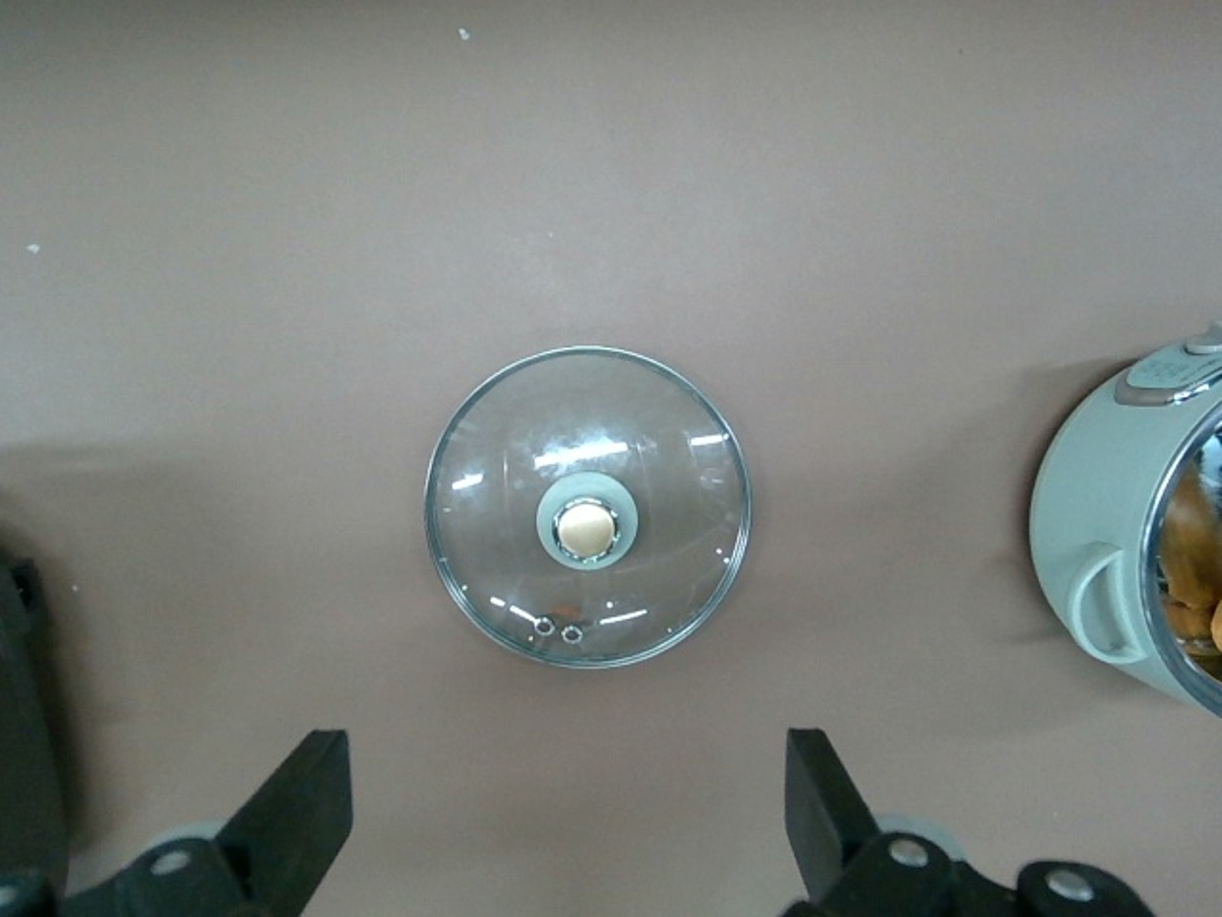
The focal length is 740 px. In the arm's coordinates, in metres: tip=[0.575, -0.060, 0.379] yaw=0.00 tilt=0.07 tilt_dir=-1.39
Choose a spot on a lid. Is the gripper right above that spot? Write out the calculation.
Lid: at (587, 491)
Going straight down, the gripper lands at: (596, 474)
Error right in the image ≈ -0.007 m
Error up in the image ≈ -0.011 m
Image right, in the arm's axes = (cos(yaw), sin(yaw)) = (cos(0.00), sin(0.00)) = (1.000, 0.000)
Image up, in the arm's axes = (-sin(yaw), cos(yaw)) = (0.000, 1.000)
Move = error right × image right + error up × image up = -0.007 × (1.000, 0.000) + (-0.011) × (0.000, 1.000) = (-0.007, -0.011) m
Goal = tip + move = (0.575, -0.060) + (-0.007, -0.011) = (0.568, -0.071) m
Distance to move = √((-0.007)² + (-0.011)²) = 0.013 m
Lined up (within 0.02 m)? 0.013 < 0.02, so yes
